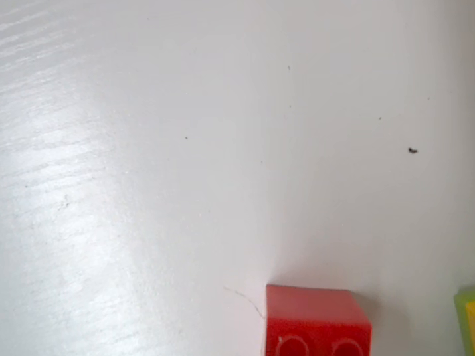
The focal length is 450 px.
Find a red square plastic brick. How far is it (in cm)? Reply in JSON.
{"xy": [316, 322], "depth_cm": 14.1}
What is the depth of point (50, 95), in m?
0.160
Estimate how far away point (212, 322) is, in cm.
16.6
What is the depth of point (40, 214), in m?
0.162
